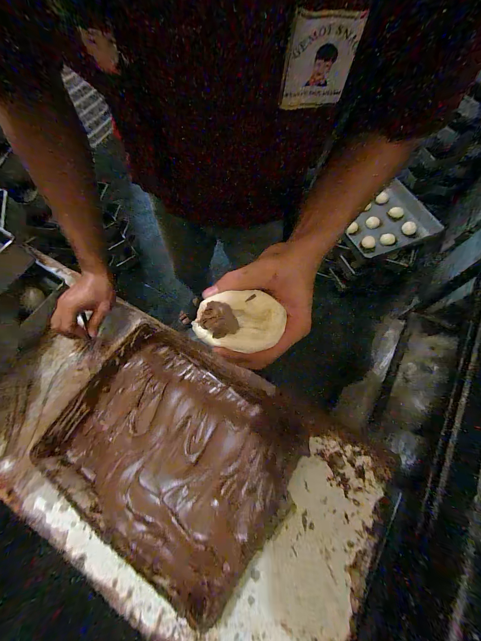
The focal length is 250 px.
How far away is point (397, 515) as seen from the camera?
371 millimetres

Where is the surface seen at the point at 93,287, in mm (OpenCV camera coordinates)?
(-271, -60, 458)

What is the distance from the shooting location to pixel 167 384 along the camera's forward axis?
470mm

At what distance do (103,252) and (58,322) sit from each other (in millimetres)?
148

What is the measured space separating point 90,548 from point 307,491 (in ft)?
1.154

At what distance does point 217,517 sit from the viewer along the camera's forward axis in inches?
14.12

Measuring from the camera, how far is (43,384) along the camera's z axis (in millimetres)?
499

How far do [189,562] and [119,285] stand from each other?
1.502 feet

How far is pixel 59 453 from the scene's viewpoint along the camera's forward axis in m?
0.424

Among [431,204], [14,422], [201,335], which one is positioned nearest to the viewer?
[201,335]

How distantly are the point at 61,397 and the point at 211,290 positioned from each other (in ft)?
1.484

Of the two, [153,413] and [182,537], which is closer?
[182,537]

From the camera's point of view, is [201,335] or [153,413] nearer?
[201,335]

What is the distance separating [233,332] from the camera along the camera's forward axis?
210 mm

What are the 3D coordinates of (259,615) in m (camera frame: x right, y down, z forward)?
(0.027, 0.413, 0.347)

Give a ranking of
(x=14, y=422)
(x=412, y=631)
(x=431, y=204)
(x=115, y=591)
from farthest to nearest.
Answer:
1. (x=14, y=422)
2. (x=115, y=591)
3. (x=412, y=631)
4. (x=431, y=204)

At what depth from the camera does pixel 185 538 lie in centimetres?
35.1

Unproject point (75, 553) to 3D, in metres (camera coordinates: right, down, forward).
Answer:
(-0.255, 0.362, 0.385)

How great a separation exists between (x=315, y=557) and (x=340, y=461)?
138 millimetres

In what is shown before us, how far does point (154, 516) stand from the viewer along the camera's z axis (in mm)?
369

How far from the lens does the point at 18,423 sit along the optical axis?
47.1 centimetres

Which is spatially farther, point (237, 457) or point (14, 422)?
point (14, 422)

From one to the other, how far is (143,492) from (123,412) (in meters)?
0.131
